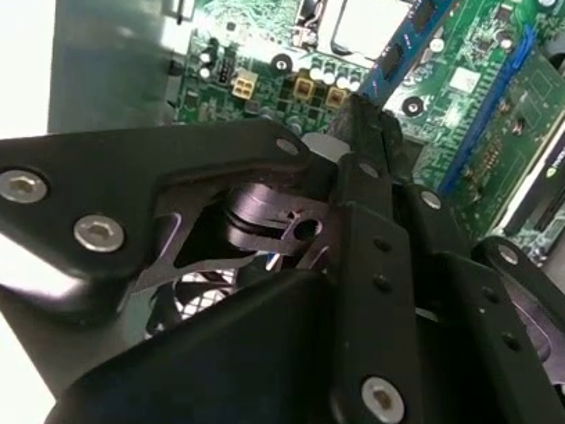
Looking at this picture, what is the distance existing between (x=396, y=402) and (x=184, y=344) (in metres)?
0.027

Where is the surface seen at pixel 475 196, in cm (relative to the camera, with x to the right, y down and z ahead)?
(9.8, -0.8, 27.0)

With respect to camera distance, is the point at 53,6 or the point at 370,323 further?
the point at 53,6

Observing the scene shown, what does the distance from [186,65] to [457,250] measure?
22.2 cm

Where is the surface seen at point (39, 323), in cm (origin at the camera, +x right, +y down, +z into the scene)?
(-3.1, 1.4, 7.4)

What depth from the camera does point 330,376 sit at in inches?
2.67

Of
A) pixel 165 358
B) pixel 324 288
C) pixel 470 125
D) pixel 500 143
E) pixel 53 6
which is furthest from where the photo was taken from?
pixel 470 125

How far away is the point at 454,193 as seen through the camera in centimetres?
29.8

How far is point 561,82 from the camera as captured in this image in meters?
0.216

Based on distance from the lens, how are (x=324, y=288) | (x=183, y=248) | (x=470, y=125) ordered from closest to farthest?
1. (x=324, y=288)
2. (x=183, y=248)
3. (x=470, y=125)

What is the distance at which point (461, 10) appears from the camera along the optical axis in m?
0.259

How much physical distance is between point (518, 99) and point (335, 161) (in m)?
0.162

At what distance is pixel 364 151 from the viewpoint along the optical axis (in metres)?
0.134

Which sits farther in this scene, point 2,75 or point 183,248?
point 2,75

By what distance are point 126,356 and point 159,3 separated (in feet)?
0.683

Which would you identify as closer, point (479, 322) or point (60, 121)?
point (479, 322)

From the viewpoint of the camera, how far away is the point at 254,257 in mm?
122

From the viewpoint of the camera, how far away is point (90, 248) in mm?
74

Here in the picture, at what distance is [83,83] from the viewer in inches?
7.00

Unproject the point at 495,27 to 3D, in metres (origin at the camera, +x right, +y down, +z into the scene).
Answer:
(0.106, -0.092, 0.261)

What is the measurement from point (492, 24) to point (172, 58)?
0.170 meters

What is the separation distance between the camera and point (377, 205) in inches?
4.37

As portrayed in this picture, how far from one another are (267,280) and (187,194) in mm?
23
